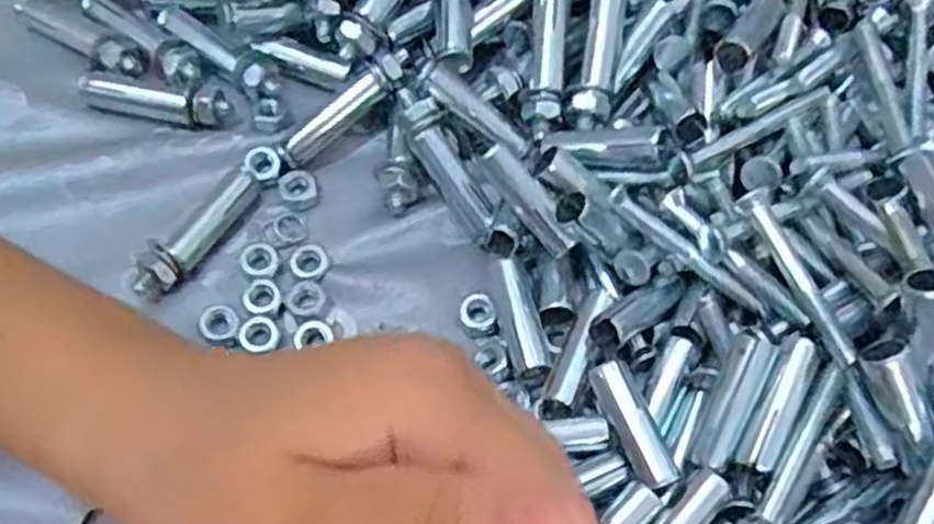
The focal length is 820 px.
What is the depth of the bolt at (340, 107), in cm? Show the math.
Edges: (285, 163), (406, 54)
Actual size ≈ 5.6 cm
Apparent size = √((406 − 285)² + (163 − 54)²) = 163 px
Distance = focal length × actual size / apparent size = 820 × 5.6 / 163 = 28.2 cm
